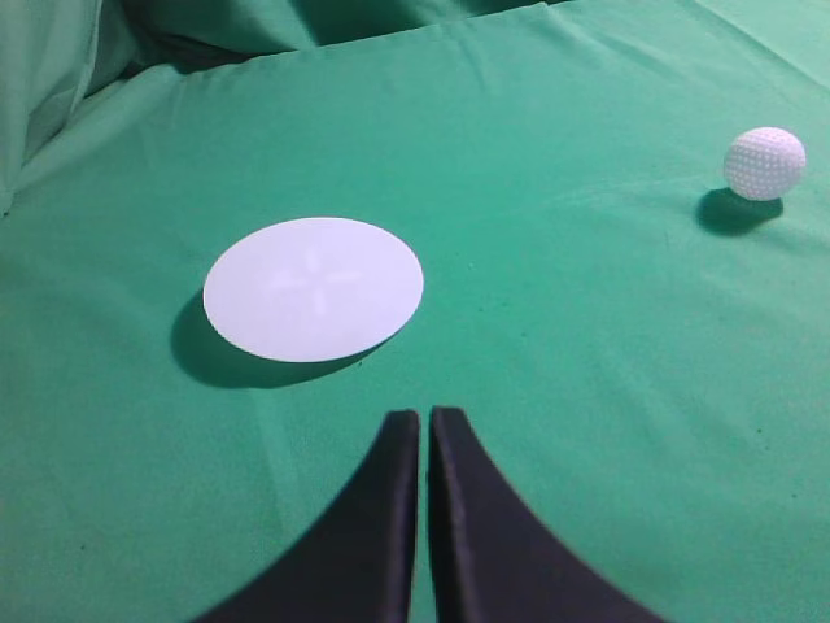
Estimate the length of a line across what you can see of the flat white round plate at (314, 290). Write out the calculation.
Physical size ≈ 11.8 cm
Edge pixels: (204, 289), (423, 289)
Apparent size = 423 − 204 = 219 px
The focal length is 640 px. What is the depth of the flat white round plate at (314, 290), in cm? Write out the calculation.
Depth = focal length × physical size ÷ apparent size = 640 × 11.8 ÷ 219 = 34.5 cm
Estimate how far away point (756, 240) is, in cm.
33.7
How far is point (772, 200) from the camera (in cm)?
36.2
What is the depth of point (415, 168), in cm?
44.7
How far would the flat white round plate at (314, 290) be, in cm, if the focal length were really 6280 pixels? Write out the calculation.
Depth = focal length × physical size ÷ apparent size = 6280 × 11.8 ÷ 219 = 338.4 cm
